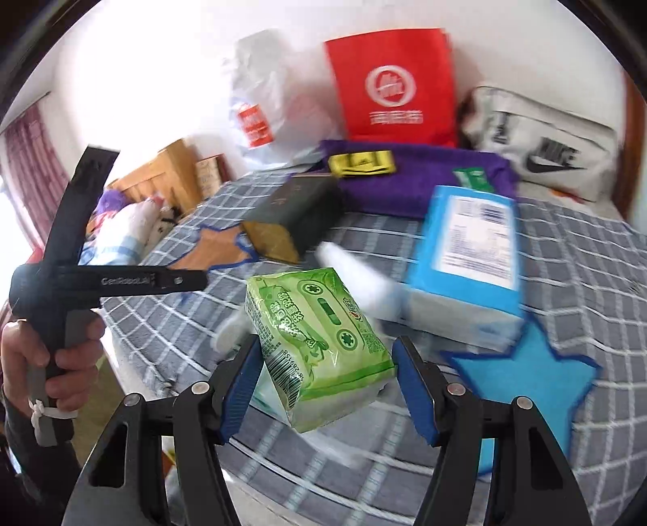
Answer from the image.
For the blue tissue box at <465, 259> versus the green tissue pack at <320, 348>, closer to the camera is the green tissue pack.
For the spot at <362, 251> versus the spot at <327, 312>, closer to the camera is the spot at <327, 312>.
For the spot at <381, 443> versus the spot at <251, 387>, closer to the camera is the spot at <251, 387>.
